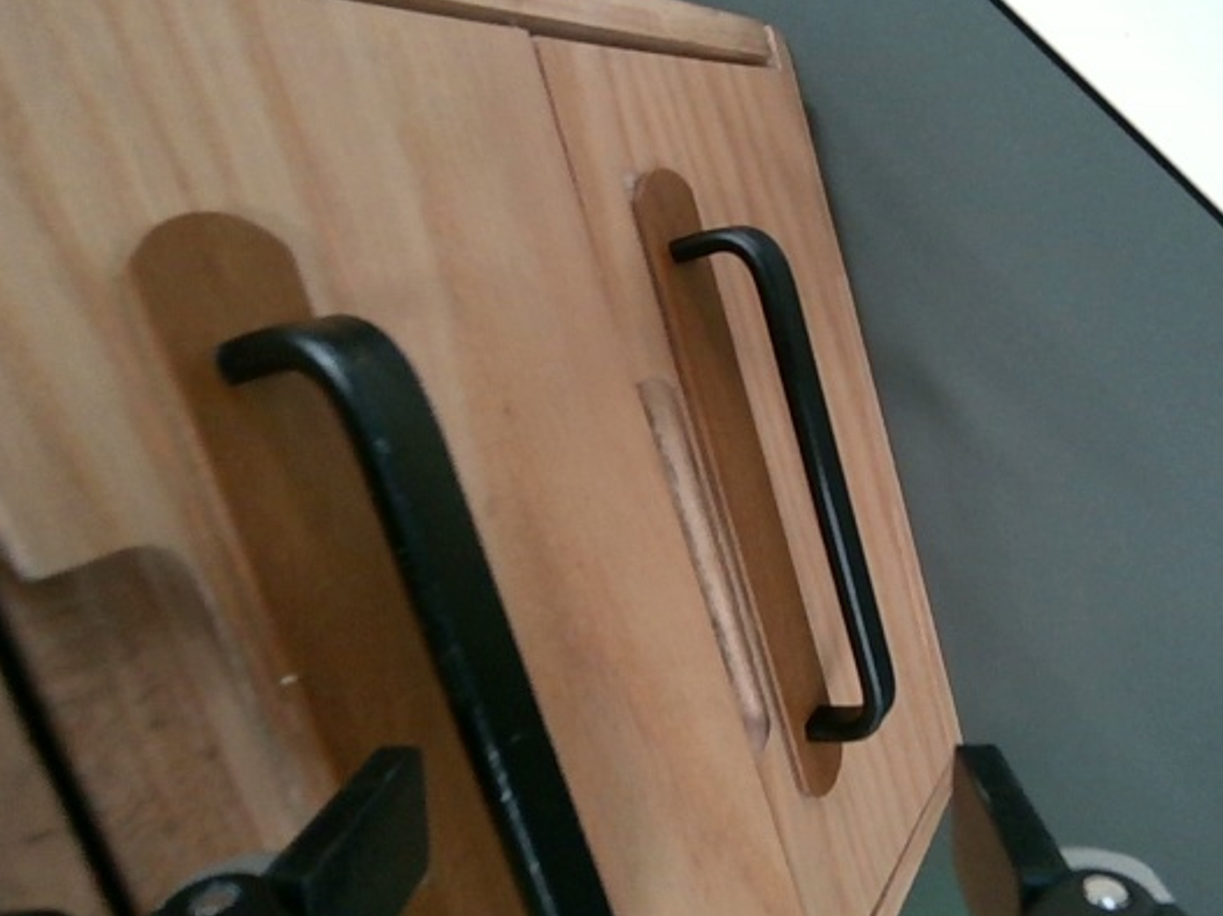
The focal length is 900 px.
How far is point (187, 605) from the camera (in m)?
0.139
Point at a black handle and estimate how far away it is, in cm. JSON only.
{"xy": [370, 384], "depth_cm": 13.4}
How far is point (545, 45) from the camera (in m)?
0.239
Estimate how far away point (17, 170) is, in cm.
12.8
